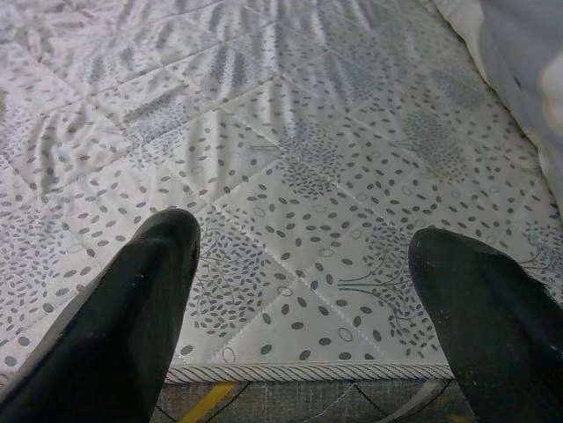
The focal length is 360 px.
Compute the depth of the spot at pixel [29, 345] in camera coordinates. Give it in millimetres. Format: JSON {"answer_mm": 234}
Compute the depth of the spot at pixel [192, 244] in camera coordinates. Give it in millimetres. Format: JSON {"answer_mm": 97}
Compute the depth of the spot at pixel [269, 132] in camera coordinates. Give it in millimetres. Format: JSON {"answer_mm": 375}
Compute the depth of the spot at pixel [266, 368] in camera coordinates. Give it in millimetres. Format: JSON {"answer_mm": 240}
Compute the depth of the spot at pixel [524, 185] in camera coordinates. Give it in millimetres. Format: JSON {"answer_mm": 373}
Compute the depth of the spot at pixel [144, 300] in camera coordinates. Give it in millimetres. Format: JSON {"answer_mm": 65}
